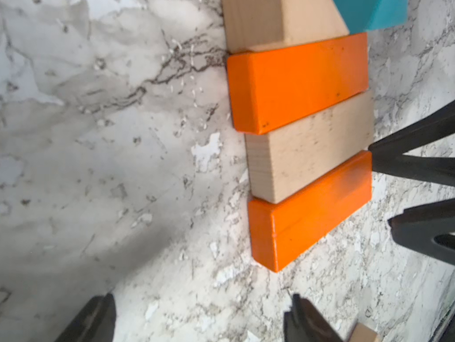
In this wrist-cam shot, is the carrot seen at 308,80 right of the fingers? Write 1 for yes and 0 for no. 1
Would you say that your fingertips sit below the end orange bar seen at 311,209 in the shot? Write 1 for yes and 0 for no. 1
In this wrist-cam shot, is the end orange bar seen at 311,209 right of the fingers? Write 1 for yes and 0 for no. 1
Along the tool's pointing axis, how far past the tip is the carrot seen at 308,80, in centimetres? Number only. 5.8
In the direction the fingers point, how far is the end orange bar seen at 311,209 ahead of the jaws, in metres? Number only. 0.048
